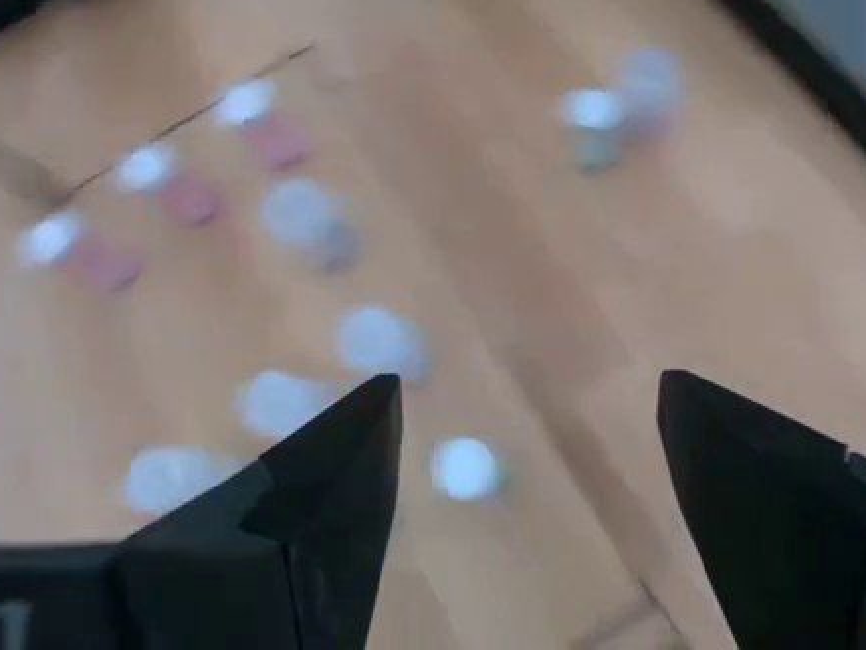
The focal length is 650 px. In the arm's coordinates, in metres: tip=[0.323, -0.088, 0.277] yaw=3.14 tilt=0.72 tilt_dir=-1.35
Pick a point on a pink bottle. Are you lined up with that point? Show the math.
Pink bottle: pixel (248, 113)
Where the gripper would land if it went straight down: (583, 485)
Offset right in the picture ≈ -0.175 m
Offset up in the picture ≈ 0.199 m
Picture right, in the arm's axes = (cos(yaw), sin(yaw)) = (cos(3.14), sin(3.14)) = (-1.000, 0.002)
Picture up, in the arm's axes = (-sin(yaw), cos(yaw)) = (-0.002, -1.000)
Move = offset right × picture right + offset up × picture up = -0.175 × (-1.000, 0.002) + 0.199 × (-0.002, -1.000) = (0.175, -0.199) m
New position = tip + move = (0.323, -0.088) + (0.175, -0.199) = (0.498, -0.287) m
Length of the move = √(0.175² + (-0.199)²) = 0.265 m
Lined up (within 0.02 m)? 0.265 ≥ 0.02, so no
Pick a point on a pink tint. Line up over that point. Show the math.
Pink tint: pixel (191, 201)
Where the gripper would land if it went straight down: (583, 485)
Offset right in the picture ≈ -0.246 m
Offset up in the picture ≈ 0.180 m
Picture right, in the arm's axes = (cos(yaw), sin(yaw)) = (cos(3.14), sin(3.14)) = (-1.000, 0.002)
Picture up, in the arm's axes = (-sin(yaw), cos(yaw)) = (-0.002, -1.000)
Move = offset right × picture right + offset up × picture up = -0.246 × (-1.000, 0.002) + 0.180 × (-0.002, -1.000) = (0.246, -0.180) m
New position = tip + move = (0.323, -0.088) + (0.246, -0.180) = (0.569, -0.268) m
Length of the move = √(0.246² + (-0.180)²) = 0.305 m
Lined up before the move (within 0.02 m)? 0.305 ≥ 0.02, so no
